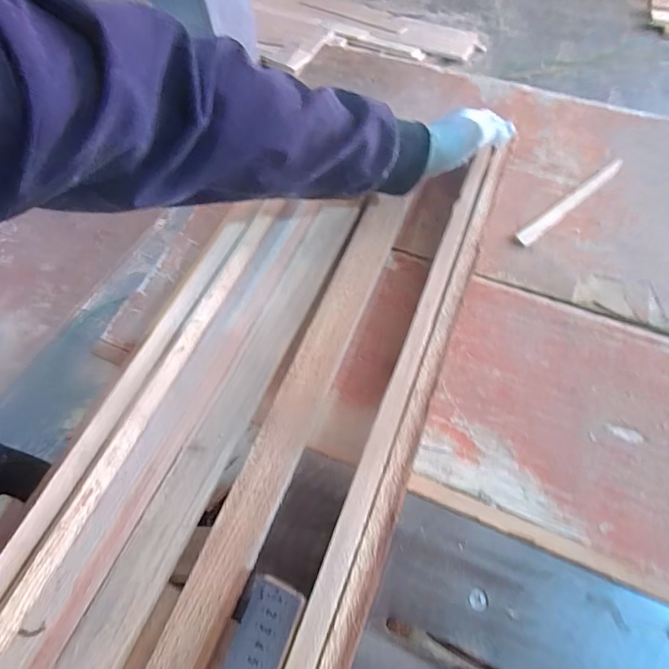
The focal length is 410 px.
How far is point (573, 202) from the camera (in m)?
0.520
